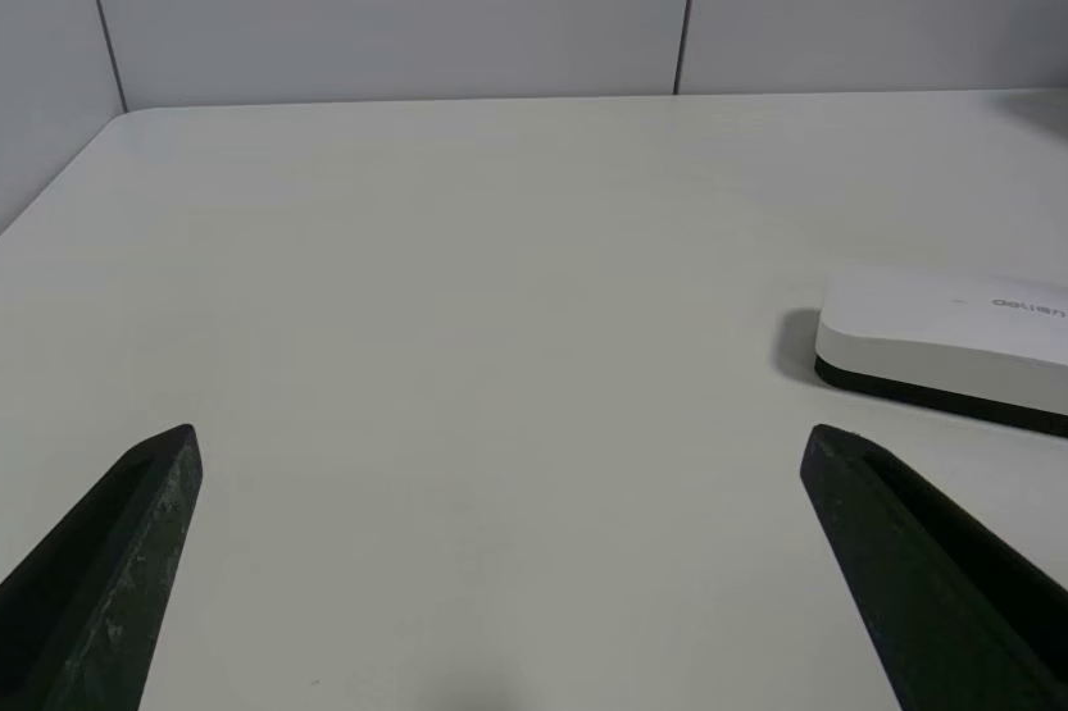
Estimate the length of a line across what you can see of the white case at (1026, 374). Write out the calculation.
Physical size ≈ 5.3 cm
Opposite edges: (1015, 427), (1045, 284)
Size in pixels = √((1045 − 1015)² + (427 − 284)²) = 146 px
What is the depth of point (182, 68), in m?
0.584
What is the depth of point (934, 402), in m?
0.295
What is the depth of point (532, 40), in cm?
56.7
